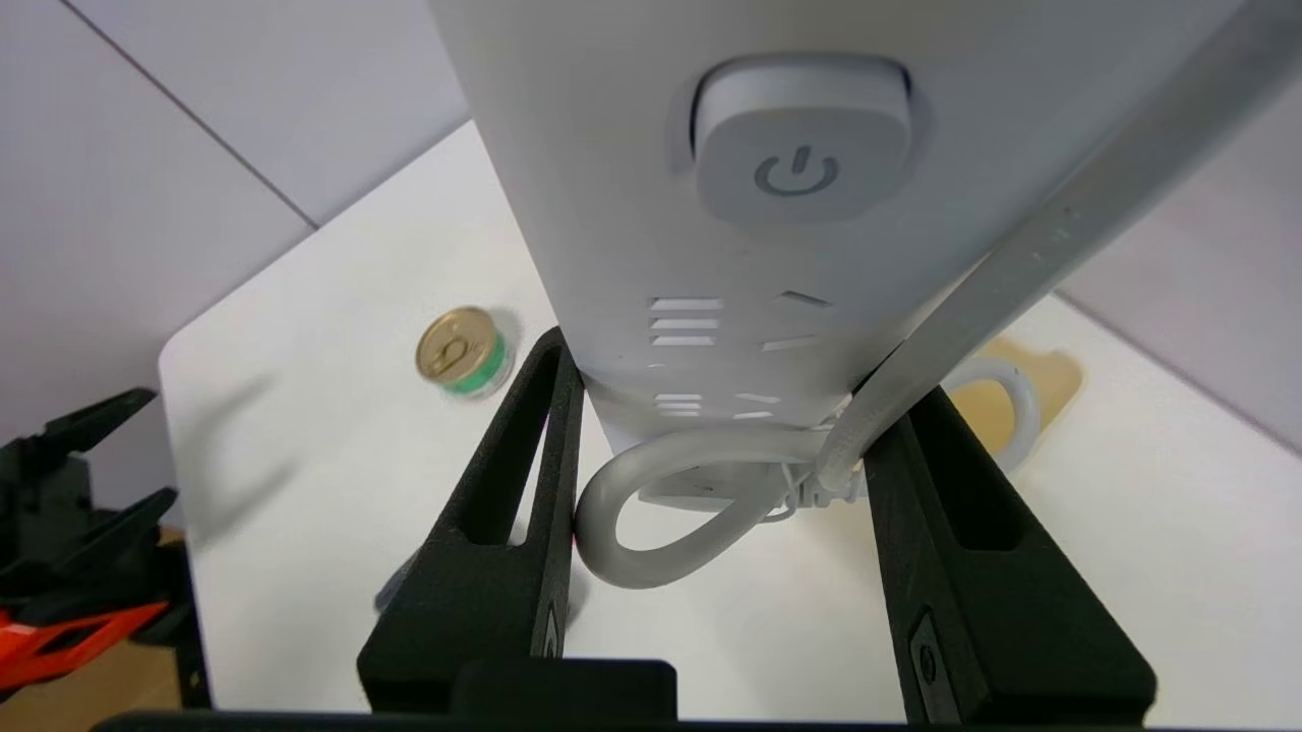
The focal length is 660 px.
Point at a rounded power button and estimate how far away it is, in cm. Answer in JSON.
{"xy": [802, 138], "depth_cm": 5.6}
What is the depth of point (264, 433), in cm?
54.9
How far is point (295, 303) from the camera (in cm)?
62.2
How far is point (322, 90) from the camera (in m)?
0.60
